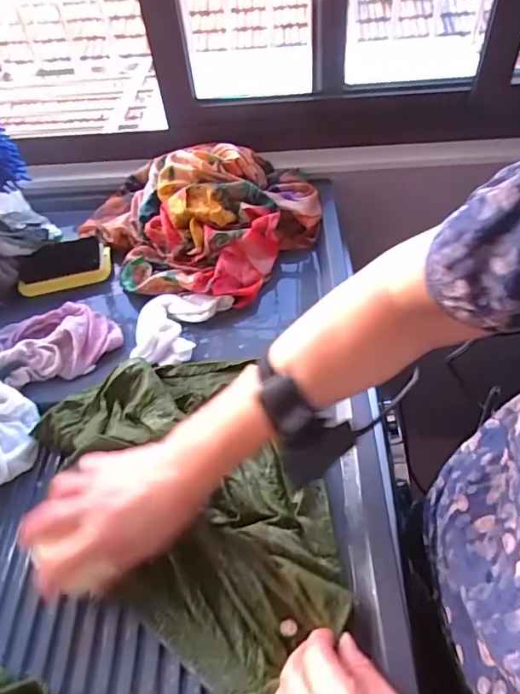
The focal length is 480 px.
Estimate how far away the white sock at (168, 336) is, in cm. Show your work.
Edges: (142, 308), (230, 307)
Real size ≈ 10.3 cm
Size in pixels = √((230 − 142)² + (308 − 307)²) = 88 px
Depth = focal length × real size ÷ size in pixels = 480 × 10.3 ÷ 88 = 56.2 cm
